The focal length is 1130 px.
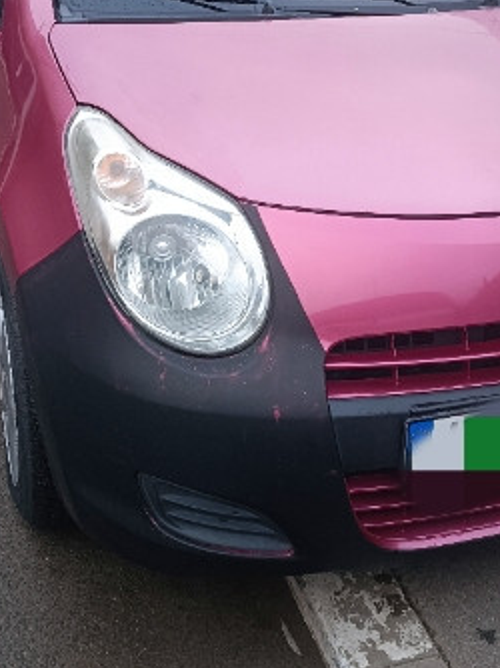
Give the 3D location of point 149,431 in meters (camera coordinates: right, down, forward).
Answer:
(-0.18, 0.17, 2.06)

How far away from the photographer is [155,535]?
2.17m

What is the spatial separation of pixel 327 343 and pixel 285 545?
0.41 m

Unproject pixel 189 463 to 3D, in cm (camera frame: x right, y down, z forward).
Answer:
(-11, 23, 207)

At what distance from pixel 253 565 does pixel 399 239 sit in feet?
2.21

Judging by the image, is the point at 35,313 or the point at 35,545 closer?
the point at 35,313

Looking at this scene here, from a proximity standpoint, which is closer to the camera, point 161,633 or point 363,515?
point 363,515

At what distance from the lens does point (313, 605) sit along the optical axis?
8.51 ft

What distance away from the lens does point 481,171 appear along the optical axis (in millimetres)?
2135

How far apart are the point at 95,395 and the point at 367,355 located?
1.64ft

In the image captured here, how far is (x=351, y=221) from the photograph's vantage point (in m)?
2.03

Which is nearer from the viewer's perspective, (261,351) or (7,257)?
(261,351)

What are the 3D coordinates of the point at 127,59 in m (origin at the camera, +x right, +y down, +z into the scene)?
(-0.27, -0.59, 2.37)

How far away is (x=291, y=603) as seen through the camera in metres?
2.65

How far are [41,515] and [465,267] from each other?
122cm

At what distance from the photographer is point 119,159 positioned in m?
2.14

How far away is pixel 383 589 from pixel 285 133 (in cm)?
109

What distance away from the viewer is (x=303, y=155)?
6.97 ft

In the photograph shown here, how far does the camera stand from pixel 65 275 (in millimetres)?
2156

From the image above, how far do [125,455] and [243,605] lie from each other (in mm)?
695

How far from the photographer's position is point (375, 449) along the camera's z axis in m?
2.04
